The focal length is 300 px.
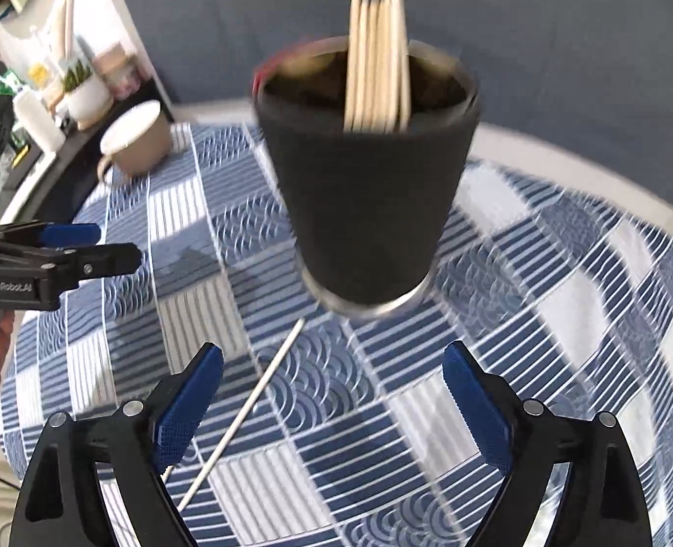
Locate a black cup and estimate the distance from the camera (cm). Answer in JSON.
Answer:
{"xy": [364, 193], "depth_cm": 11.8}

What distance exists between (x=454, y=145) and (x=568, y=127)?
0.313 m

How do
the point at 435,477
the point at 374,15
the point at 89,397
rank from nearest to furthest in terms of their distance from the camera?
the point at 374,15
the point at 435,477
the point at 89,397

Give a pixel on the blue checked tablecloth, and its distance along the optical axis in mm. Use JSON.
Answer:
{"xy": [550, 331], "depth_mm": 206}

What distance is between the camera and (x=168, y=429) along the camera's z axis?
0.218ft

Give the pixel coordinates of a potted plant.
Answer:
(81, 85)

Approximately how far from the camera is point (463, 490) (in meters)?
0.160

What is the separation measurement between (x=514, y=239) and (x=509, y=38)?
21.5 centimetres

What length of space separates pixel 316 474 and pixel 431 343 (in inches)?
5.07

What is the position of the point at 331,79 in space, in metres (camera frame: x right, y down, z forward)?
(-0.002, -0.112, 0.149)

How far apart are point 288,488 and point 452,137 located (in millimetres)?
230

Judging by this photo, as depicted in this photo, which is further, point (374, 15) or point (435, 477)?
point (435, 477)

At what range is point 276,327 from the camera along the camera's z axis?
23.1 centimetres

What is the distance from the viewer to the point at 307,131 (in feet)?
0.314

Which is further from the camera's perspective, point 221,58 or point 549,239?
point 221,58

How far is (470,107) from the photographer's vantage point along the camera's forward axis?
0.099 m

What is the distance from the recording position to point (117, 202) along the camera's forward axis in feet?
1.064

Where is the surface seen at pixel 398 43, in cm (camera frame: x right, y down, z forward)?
(3.5, -12.4, 12.6)

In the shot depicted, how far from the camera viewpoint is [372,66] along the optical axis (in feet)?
0.440

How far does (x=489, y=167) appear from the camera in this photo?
0.954 ft
